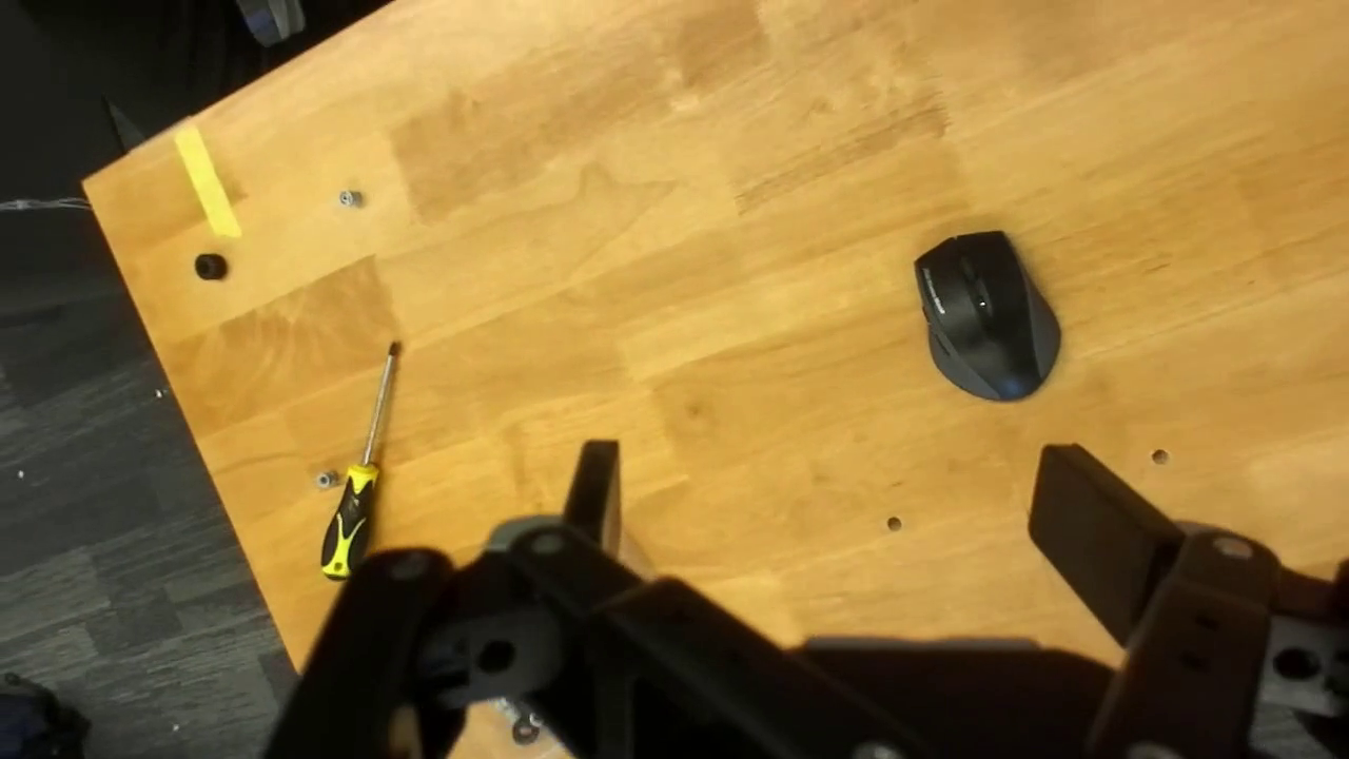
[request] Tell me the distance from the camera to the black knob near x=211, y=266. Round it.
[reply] 61 centimetres
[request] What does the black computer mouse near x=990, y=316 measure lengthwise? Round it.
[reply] 10 centimetres
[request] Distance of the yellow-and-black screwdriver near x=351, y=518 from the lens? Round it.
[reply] 60 centimetres
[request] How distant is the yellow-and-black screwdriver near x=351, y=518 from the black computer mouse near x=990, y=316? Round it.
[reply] 48 centimetres
